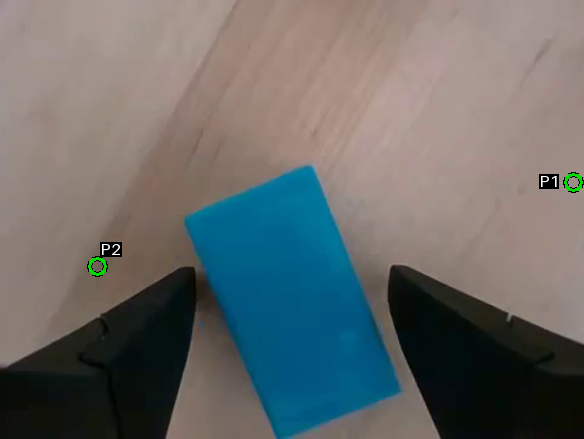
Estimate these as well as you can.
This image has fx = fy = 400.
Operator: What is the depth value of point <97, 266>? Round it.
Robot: It's 11 cm away.
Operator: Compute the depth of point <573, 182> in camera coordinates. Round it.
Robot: The camera is 12 cm from point <573, 182>.
